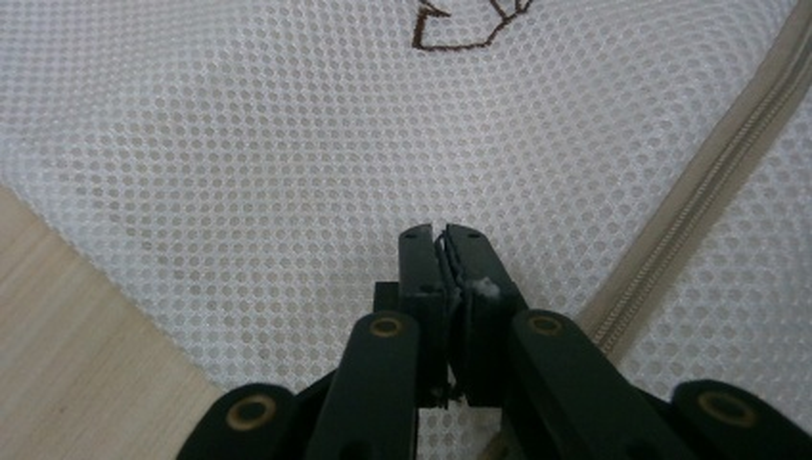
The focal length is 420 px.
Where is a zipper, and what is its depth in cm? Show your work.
Position in the image: (709, 173)
Endpoints: (690, 165), (732, 195)
Size in pixels = √((732 - 690)² + (195 - 165)²) = 52 px
True size ≈ 1.5 cm
Distance = focal length × true size / size in pixels = 420 × 1.5 / 52 = 12.1 cm
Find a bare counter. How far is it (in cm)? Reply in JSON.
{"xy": [75, 324], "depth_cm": 14.3}
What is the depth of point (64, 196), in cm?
14.5
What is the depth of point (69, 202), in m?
0.145
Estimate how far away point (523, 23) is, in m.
0.158
